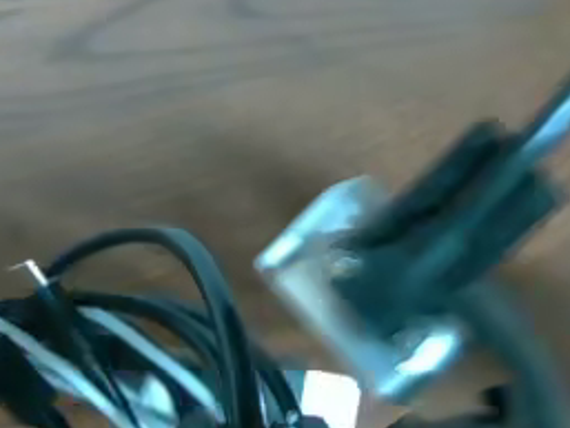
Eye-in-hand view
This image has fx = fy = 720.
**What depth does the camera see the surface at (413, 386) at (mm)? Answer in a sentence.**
The surface at (413, 386) appears at a camera distance of 135 millimeters.

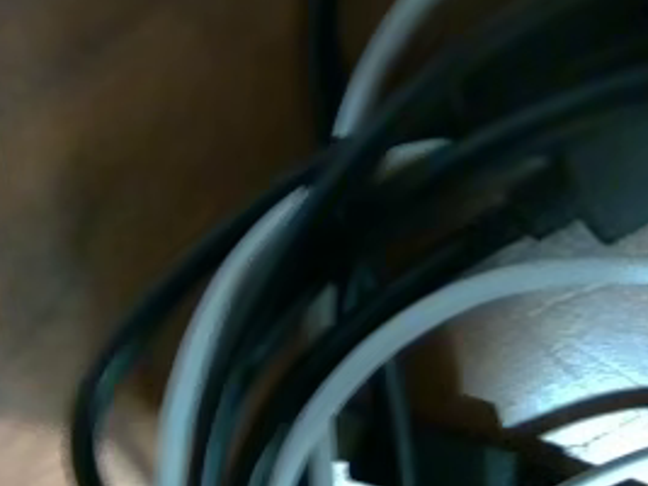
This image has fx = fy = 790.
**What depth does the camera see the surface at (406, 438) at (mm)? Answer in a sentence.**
The surface at (406, 438) appears at a camera distance of 96 millimeters.

